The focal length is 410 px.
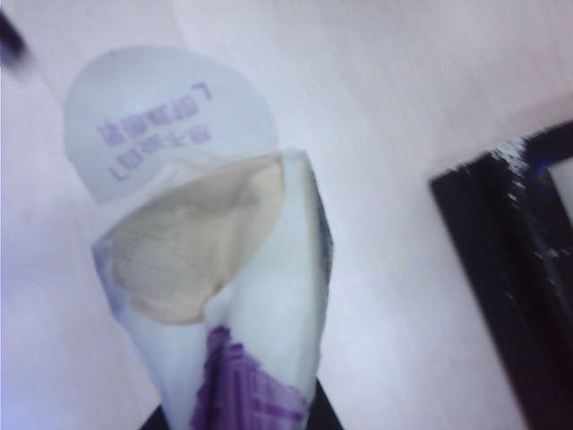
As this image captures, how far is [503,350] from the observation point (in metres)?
0.229

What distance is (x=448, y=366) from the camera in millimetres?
232

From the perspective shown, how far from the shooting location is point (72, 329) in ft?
0.716

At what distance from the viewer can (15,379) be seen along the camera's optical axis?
211mm

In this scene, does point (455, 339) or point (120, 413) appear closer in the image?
point (120, 413)

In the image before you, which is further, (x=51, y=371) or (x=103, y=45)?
(x=103, y=45)

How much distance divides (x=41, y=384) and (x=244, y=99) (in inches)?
7.54

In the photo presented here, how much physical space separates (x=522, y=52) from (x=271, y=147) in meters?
0.180

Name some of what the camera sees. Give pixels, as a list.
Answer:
- exposed tissue [179,260]

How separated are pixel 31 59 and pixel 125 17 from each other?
0.060 metres

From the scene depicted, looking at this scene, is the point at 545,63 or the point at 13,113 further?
the point at 545,63

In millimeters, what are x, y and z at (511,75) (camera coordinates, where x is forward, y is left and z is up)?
(267, -144, 90)

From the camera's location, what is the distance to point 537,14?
0.908ft

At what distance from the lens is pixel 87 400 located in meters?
0.213

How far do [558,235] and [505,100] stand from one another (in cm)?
10.6

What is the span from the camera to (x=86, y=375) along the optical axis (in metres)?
0.215

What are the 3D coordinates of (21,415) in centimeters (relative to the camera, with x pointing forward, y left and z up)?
(20.9, 13.9, -10.4)

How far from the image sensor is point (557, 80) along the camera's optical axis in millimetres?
270
